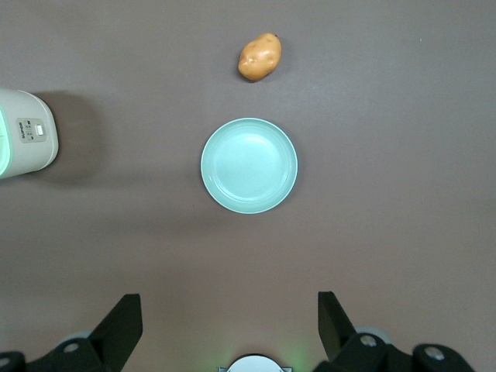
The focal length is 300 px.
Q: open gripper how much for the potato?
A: 0.091 m.
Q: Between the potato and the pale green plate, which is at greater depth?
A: The pale green plate.
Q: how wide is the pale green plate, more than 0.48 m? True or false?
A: False.
